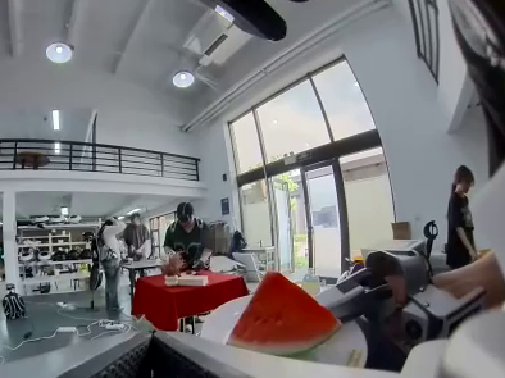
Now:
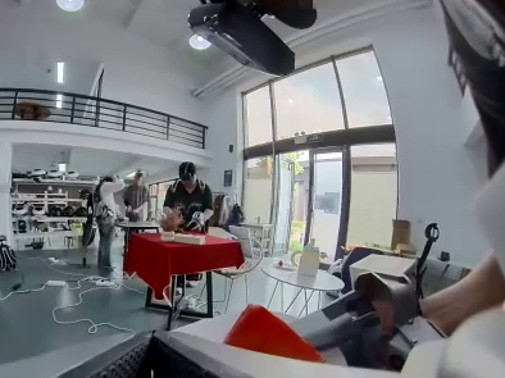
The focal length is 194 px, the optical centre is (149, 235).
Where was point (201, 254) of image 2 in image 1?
[206, 294]
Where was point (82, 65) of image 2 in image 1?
[76, 113]
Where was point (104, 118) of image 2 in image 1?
[101, 162]
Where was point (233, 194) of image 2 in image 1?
[232, 221]
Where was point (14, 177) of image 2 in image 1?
[19, 224]
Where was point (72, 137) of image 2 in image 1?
[72, 183]
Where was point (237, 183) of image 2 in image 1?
[235, 210]
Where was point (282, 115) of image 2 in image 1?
[269, 138]
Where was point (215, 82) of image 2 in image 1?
[202, 116]
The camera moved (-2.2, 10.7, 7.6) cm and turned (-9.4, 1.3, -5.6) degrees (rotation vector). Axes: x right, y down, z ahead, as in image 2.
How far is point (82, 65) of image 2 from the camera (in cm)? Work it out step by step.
In image 1: (76, 113)
Lens distortion: too large to triangulate
Depth by eye ≈ 445.9 cm
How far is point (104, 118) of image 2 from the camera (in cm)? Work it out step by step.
In image 1: (101, 162)
Lens distortion: too large to triangulate
Depth by eye ≈ 423.0 cm
